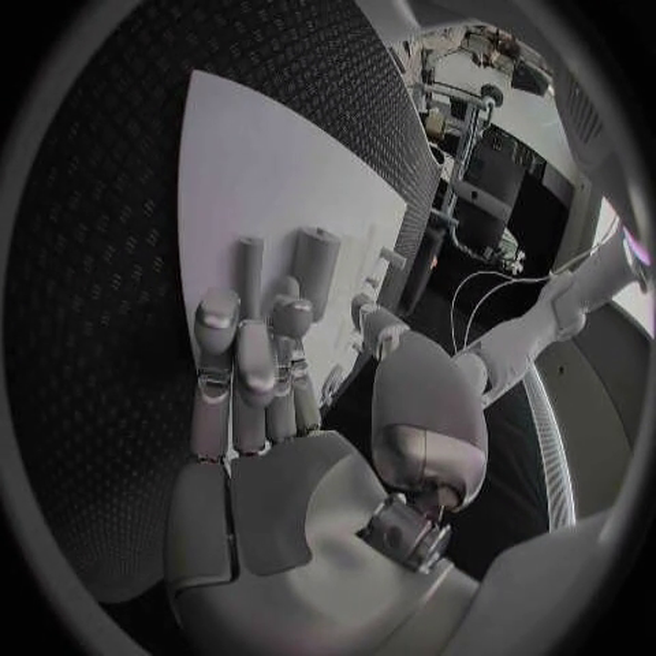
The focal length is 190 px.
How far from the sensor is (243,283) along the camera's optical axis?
0.342ft

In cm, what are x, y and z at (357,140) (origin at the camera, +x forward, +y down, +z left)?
(14.3, -14.6, -3.4)

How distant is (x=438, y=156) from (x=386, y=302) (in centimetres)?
40.2

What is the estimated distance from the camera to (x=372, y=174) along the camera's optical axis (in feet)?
0.589

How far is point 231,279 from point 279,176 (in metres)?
0.061

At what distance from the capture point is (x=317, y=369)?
0.293 meters

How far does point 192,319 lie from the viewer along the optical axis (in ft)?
0.312

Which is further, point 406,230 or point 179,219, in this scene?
point 406,230

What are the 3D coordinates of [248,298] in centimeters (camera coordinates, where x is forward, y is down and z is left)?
(10.7, -1.4, 4.6)

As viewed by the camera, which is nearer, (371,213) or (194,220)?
(194,220)

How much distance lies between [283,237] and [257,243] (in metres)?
0.037

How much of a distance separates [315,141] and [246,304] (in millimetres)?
104

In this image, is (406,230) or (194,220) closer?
(194,220)

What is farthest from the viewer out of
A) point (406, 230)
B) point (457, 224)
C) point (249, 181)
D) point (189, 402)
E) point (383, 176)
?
point (457, 224)

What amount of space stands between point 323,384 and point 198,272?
0.291 meters

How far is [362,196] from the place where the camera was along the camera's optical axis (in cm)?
18.4

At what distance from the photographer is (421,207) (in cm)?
43.8

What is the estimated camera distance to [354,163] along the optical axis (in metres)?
0.150

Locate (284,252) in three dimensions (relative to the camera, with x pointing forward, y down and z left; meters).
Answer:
(0.136, -0.046, 0.029)

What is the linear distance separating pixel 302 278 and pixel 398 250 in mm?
363

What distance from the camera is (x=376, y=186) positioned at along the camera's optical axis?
0.650ft

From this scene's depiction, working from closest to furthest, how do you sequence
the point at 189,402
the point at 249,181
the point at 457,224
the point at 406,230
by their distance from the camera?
the point at 249,181 → the point at 189,402 → the point at 406,230 → the point at 457,224

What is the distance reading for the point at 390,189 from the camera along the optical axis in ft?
0.756
